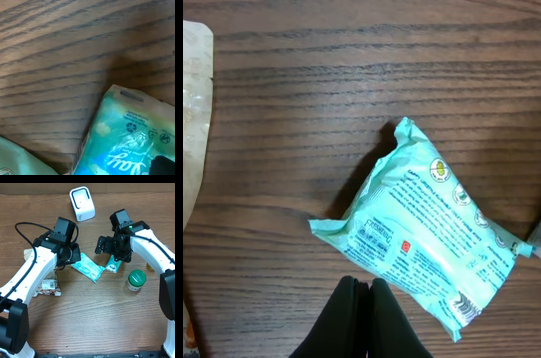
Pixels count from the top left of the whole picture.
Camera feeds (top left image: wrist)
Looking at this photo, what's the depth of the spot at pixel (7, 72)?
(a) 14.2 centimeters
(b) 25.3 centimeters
a
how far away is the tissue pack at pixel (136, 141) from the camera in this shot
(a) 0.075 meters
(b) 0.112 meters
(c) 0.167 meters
b
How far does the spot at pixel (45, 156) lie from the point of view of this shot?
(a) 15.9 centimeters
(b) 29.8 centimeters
a
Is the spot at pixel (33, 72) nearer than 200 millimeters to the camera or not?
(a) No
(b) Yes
b
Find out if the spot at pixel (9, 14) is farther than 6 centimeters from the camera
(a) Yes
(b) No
a
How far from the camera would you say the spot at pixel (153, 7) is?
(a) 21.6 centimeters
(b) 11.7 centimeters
b
